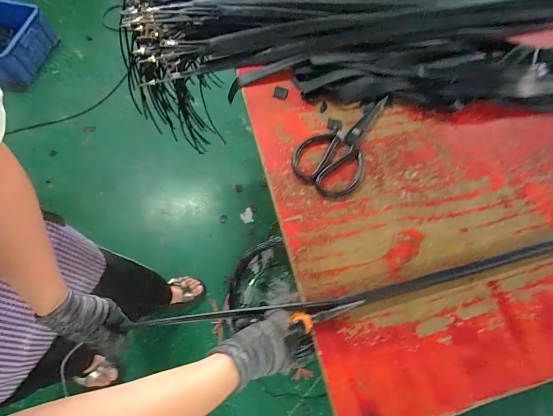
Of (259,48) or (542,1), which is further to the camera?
(542,1)

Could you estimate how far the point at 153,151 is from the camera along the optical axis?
1338 millimetres

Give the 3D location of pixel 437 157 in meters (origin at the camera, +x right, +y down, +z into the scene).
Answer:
(0.276, -0.086, 0.514)

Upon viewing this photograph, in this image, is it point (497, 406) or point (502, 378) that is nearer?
point (502, 378)

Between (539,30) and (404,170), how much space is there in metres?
0.55

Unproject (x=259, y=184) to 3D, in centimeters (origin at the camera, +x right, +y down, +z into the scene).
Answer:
(-7.1, -9.8, 127.7)

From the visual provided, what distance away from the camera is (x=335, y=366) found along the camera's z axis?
37.9 centimetres

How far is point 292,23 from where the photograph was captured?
21.97 inches

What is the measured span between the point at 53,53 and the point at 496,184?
1902 mm

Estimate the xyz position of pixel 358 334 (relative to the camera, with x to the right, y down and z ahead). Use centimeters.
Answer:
(10.8, 16.6, 39.5)

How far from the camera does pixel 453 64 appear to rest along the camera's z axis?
565mm

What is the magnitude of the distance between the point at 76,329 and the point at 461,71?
0.75 meters

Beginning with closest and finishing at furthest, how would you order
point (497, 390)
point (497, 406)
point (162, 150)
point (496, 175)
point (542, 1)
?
1. point (497, 390)
2. point (496, 175)
3. point (542, 1)
4. point (497, 406)
5. point (162, 150)

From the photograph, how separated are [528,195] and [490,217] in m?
0.09

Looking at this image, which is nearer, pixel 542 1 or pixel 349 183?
pixel 349 183

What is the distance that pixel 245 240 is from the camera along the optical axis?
120.9 cm

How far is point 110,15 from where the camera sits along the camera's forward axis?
162.9 centimetres

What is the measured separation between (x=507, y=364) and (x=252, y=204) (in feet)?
3.21

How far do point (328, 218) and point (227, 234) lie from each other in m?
0.82

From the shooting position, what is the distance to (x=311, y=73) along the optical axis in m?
0.55

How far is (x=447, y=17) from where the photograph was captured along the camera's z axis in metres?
0.63

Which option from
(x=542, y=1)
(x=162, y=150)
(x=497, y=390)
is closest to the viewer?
(x=497, y=390)

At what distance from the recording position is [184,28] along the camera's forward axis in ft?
1.80
